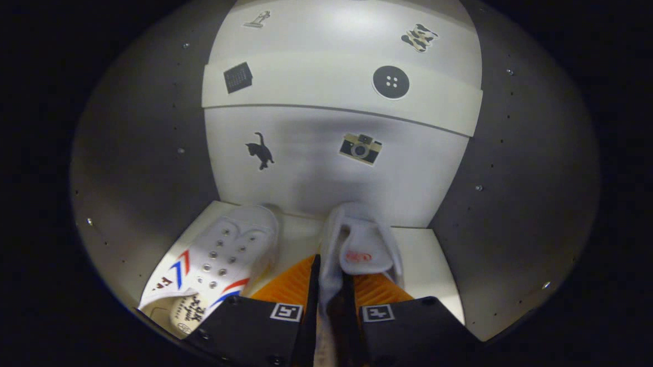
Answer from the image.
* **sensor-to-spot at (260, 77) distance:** 15.9cm
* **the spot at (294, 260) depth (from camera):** 18.4cm
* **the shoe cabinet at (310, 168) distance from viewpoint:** 21.7cm
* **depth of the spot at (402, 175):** 20.6cm
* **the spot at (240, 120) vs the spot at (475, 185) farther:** the spot at (240, 120)
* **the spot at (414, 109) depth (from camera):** 16.2cm
